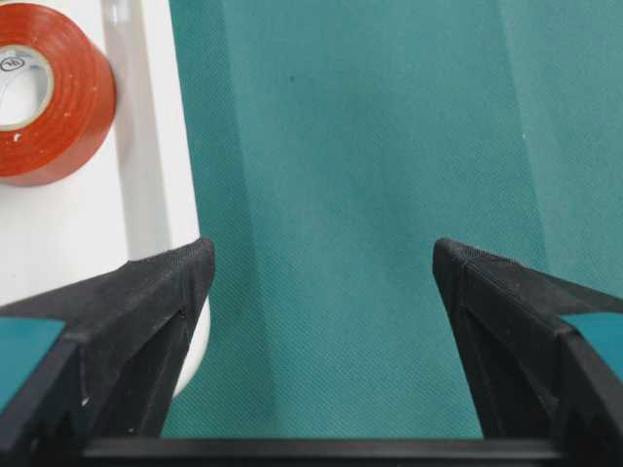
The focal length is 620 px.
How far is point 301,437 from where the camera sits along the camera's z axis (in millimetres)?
241

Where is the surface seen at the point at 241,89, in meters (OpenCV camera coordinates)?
(-0.025, -0.059, 0.262)

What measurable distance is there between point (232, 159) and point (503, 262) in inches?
5.77

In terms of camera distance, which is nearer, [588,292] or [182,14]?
[588,292]

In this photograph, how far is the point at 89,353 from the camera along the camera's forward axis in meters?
0.10

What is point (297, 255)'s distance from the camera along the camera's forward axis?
247mm

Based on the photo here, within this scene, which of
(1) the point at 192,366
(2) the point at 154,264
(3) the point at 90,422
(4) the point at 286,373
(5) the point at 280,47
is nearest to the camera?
(3) the point at 90,422

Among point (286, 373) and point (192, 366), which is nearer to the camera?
point (192, 366)

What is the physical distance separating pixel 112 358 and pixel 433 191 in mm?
167

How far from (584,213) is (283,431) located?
0.466 feet

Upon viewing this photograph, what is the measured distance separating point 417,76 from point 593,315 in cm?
17.1

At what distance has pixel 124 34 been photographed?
0.887ft

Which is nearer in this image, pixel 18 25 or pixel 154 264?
pixel 154 264

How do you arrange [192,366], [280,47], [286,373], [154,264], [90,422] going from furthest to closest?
[280,47]
[286,373]
[192,366]
[154,264]
[90,422]

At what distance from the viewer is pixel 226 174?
25.6 cm

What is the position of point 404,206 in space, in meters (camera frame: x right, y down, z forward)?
(0.041, -0.009, 0.245)

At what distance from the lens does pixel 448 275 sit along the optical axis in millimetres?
151

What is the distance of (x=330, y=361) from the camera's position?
23.8cm

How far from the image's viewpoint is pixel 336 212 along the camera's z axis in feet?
0.81

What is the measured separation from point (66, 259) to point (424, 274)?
0.480 ft

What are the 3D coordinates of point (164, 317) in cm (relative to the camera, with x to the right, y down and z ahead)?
(-2.9, 1.9, 13.2)

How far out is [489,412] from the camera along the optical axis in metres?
0.13

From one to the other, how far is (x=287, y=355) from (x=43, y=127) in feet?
0.43
